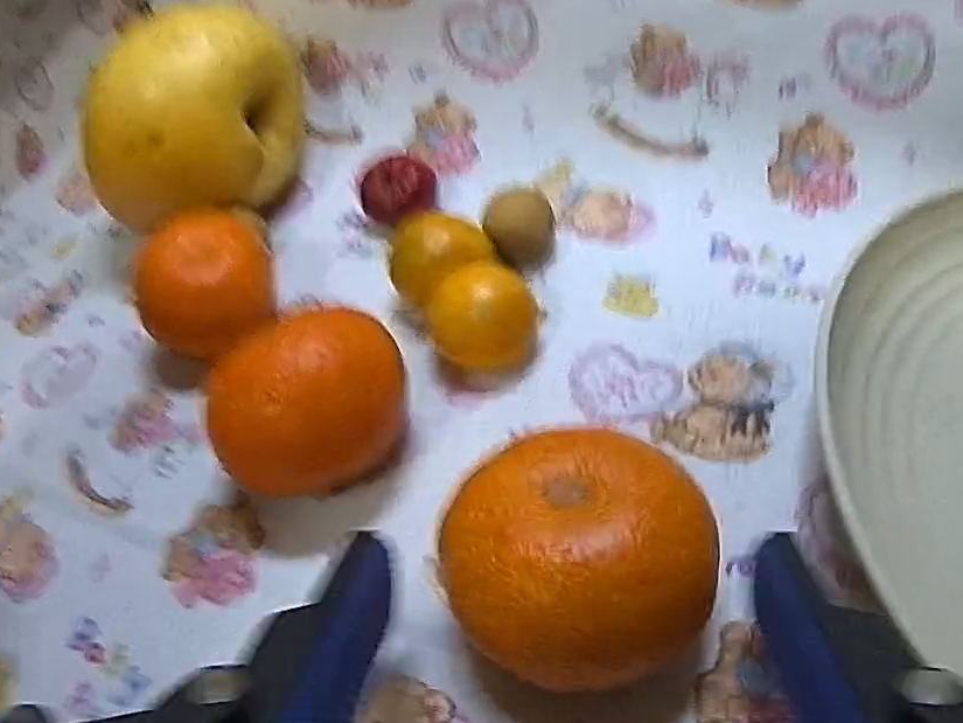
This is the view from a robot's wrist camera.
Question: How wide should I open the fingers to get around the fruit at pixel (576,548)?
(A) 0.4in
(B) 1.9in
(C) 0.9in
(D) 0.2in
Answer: (B)

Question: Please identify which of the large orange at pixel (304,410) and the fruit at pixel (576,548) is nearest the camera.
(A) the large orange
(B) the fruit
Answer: (B)

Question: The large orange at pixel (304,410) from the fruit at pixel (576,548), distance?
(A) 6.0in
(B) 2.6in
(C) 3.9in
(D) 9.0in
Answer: (B)

